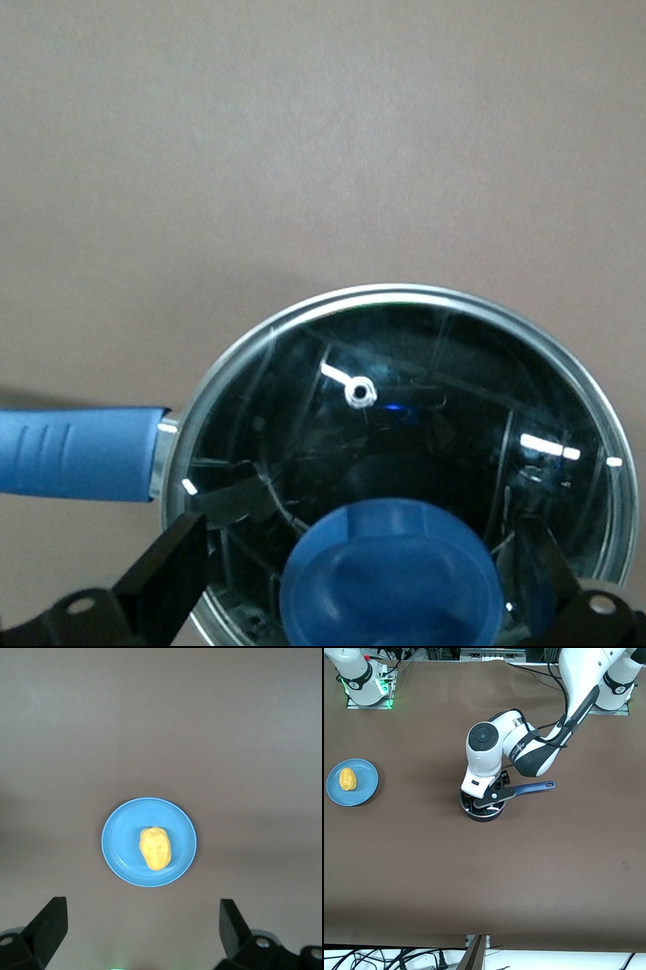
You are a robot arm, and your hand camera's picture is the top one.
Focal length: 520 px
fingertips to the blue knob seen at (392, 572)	1.2 in
